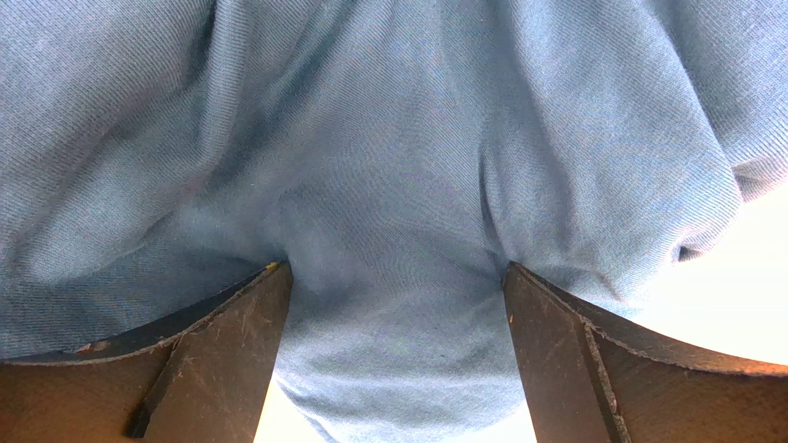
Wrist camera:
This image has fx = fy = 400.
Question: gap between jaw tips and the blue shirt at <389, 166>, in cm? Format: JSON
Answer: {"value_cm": 4.3}

